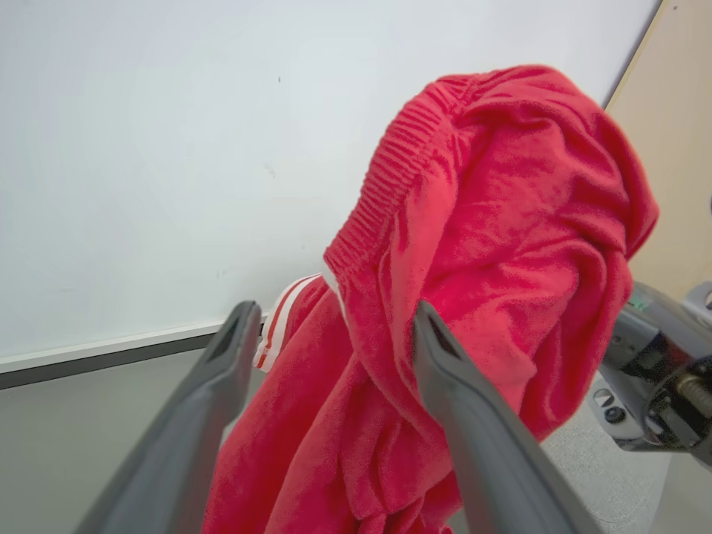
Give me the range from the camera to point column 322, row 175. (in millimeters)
692 millimeters.

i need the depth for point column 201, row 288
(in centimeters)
66.0 centimeters.

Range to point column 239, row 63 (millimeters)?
I'd say 513 millimeters.

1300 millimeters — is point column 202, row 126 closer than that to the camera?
Yes

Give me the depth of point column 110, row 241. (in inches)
20.8 inches or so.

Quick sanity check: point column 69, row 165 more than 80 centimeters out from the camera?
No

